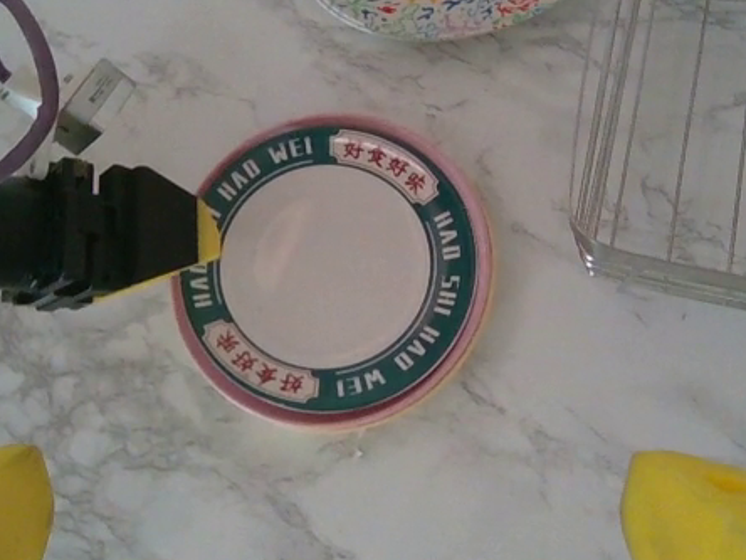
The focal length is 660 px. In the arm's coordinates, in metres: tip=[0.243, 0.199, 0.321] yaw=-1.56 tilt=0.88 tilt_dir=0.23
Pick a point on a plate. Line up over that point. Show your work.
Plate: at (341, 301)
Where the gripper would land: (478, 513)
Offset right in the picture ≈ -0.075 m
Offset up in the picture ≈ 0.123 m
Picture right, in the arm's axes = (cos(yaw), sin(yaw)) = (cos(-1.56), sin(-1.56)) = (0.011, -1.000)
Picture up, in the arm's axes = (-sin(yaw), cos(yaw)) = (1.000, 0.011)
Move = offset right × picture right + offset up × picture up = -0.075 × (0.011, -1.000) + 0.123 × (1.000, 0.011) = (0.122, 0.076) m
New position = tip + move = (0.243, 0.199) + (0.122, 0.076) = (0.365, 0.275) m
Distance to move = √(0.122² + 0.076²) = 0.144 m
Lined up already (within 0.02 m)? 0.144 ≥ 0.02, so no
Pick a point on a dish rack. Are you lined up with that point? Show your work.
Dish rack: at (723, 162)
Where the gripper would land: (478, 513)
Offset right in the picture ≈ 0.162 m
Offset up in the picture ≈ 0.194 m
Picture right, in the arm's axes = (cos(yaw), sin(yaw)) = (cos(-1.56), sin(-1.56)) = (0.011, -1.000)
Picture up, in the arm's axes = (-sin(yaw), cos(yaw)) = (1.000, 0.011)
Move = offset right × picture right + offset up × picture up = 0.162 × (0.011, -1.000) + 0.194 × (1.000, 0.011) = (0.196, -0.160) m
New position = tip + move = (0.243, 0.199) + (0.196, -0.160) = (0.439, 0.039) m
Distance to move = √(0.196² + (-0.160)²) = 0.253 m
Lined up (within 0.02 m)? 0.253 ≥ 0.02, so no
